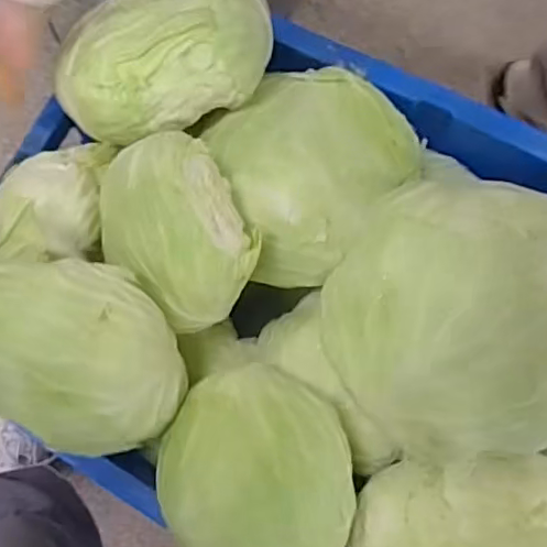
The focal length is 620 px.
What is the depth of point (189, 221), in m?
0.46
